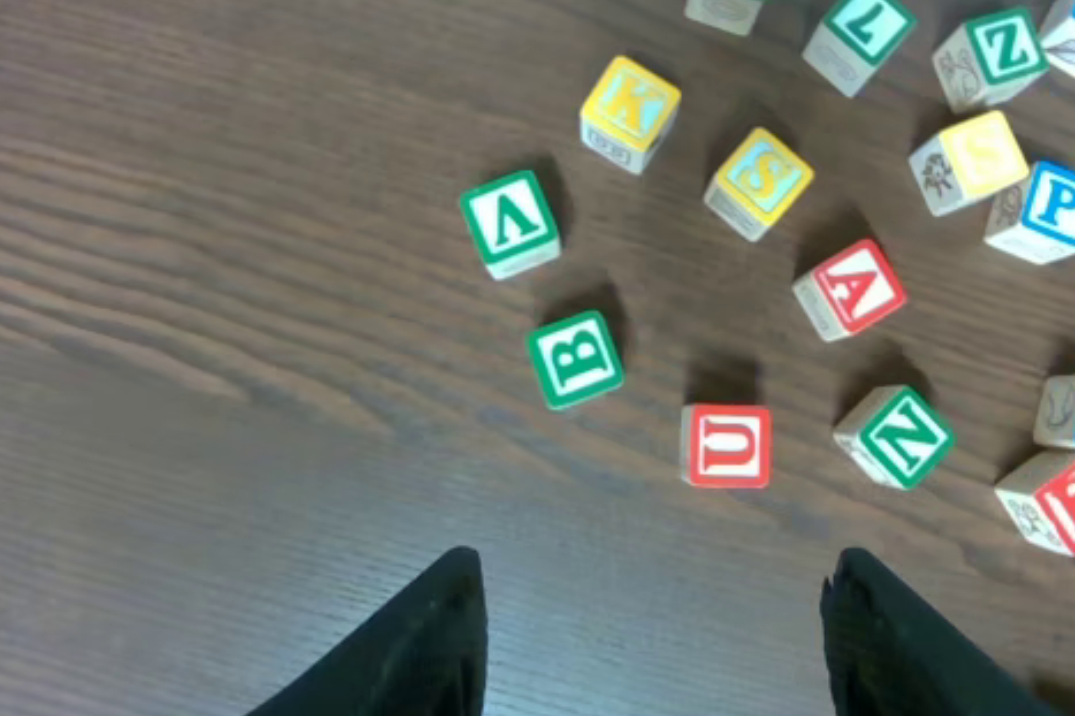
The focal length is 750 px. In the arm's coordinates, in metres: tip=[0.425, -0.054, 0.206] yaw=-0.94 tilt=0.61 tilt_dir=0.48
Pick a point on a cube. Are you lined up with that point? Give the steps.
Cube: pixel (627, 118)
Spot straight below the gripper: (593, 484)
Gap right in the picture ≈ 0.010 m
Gap up in the picture ≈ 0.143 m
Picture right, in the arm's axes = (cos(yaw), sin(yaw)) = (cos(-0.94), sin(-0.94)) = (0.590, -0.808)
Picture up, in the arm's axes = (-sin(yaw), cos(yaw)) = (0.808, 0.590)
Move = gap right * picture right + gap up * picture up = 0.010 * (0.590, -0.808) + 0.143 * (0.808, 0.590) = (0.121, 0.076) m
Goal = tip + move = (0.425, -0.054) + (0.121, 0.076) = (0.546, 0.022) m
Distance to move = sqrt(0.121^2 + 0.076^2) = 0.143 m
Lined up (within 0.02 m)? 0.143 >= 0.02, so no
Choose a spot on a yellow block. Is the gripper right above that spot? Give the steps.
Yellow block: pixel (765, 176)
Spot straight below the gripper: (593, 484)
Gap right in the picture ≈ 0.065 m
Gap up in the picture ≈ 0.121 m
Picture right, in the arm's axes = (cos(yaw), sin(yaw)) = (cos(-0.94), sin(-0.94)) = (0.590, -0.808)
Picture up, in the arm's axes = (-sin(yaw), cos(yaw)) = (0.808, 0.590)
Move = gap right * picture right + gap up * picture up = 0.065 * (0.590, -0.808) + 0.121 * (0.808, 0.590) = (0.136, 0.019) m
Goal = tip + move = (0.425, -0.054) + (0.136, 0.019) = (0.561, -0.035) m
Distance to move = sqrt(0.136^2 + 0.019^2) = 0.137 m
Lined up (within 0.02 m)? 0.137 >= 0.02, so no
